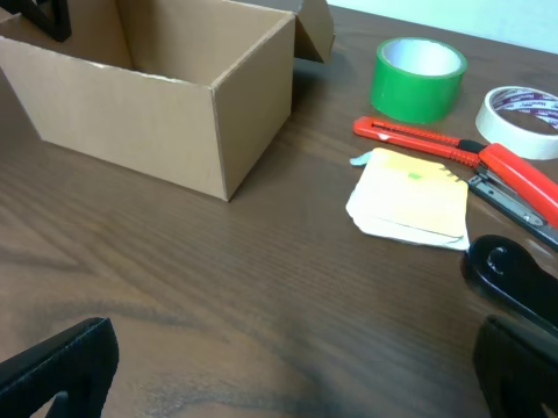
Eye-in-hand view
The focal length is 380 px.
1. Looking at this photo, what's the depth of the container near (158, 98)?
around 245 millimeters
2. Tell me the distance between the camera and pixel (18, 297).
around 243 millimeters
3. What's the distance to pixel (455, 273) from the camera position?
around 255 millimeters
4. please estimate depth for pixel (474, 40)
around 509 millimeters
